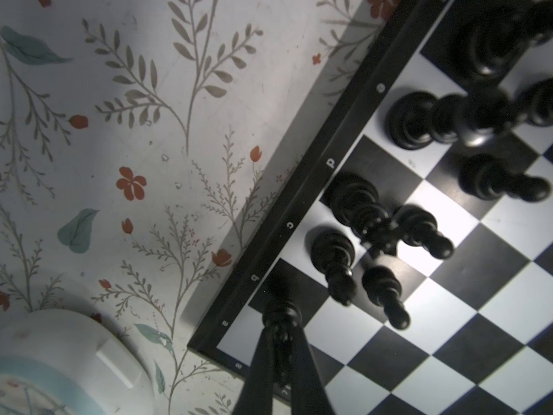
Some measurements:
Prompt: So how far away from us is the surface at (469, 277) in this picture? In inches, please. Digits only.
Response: 4.2

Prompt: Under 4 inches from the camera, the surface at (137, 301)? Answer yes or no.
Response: No.

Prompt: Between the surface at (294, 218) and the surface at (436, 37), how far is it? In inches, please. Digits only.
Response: 3.2

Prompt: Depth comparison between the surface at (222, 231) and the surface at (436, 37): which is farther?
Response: surface at (222, 231)

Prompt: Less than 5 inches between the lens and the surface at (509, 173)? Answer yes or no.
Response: Yes.

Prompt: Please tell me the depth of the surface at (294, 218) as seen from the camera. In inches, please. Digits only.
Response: 4.2

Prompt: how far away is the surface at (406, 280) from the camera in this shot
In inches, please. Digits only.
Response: 4.3

